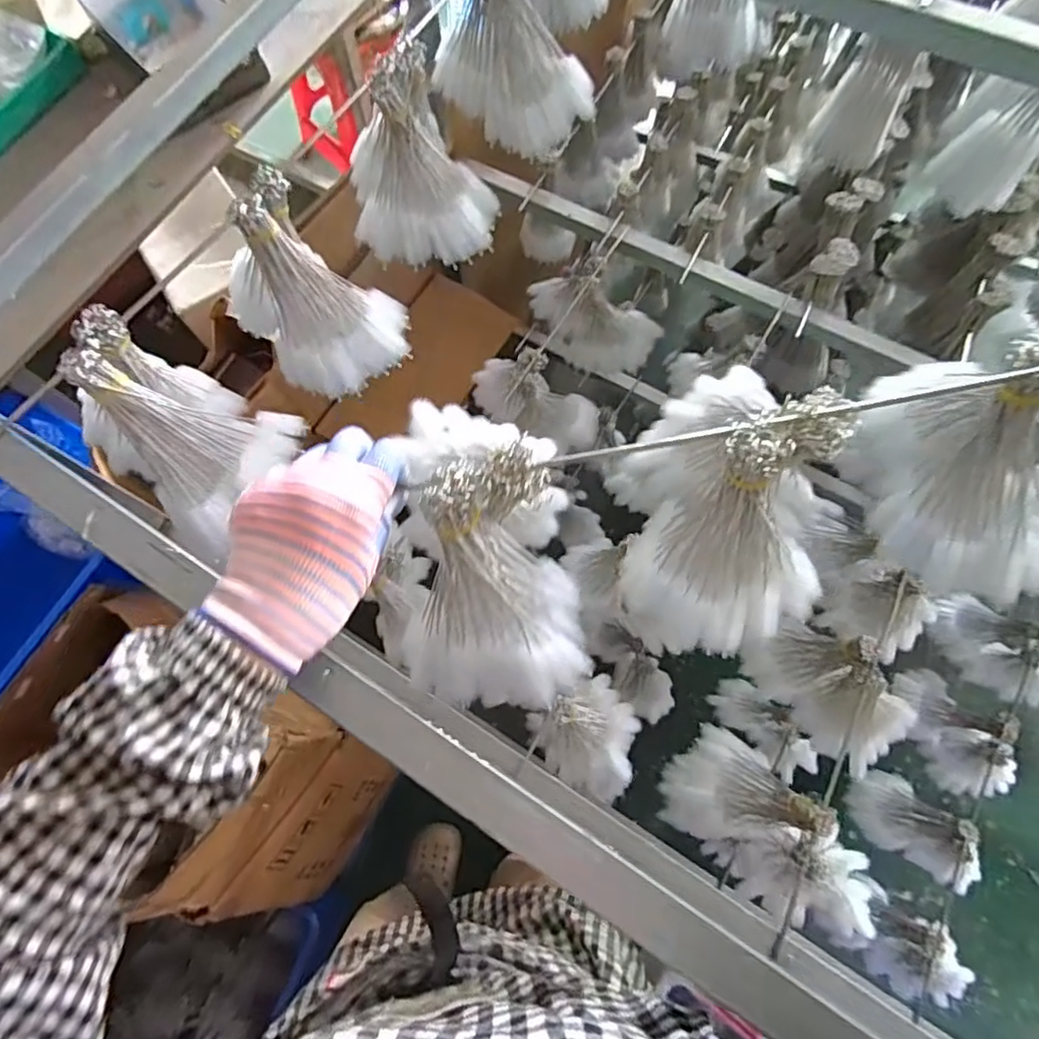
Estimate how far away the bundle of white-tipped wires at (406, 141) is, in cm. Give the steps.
Edges: (378, 62), (474, 256)
Physical size ~ 23.3 cm
Apparent size = sqrt((474 - 378)**2 + (256 - 62)**2) = 216 px
Focal length ~ 620 px
Depth = focal length * physical size / apparent size = 620 * 23.3 / 216 = 66.9 cm
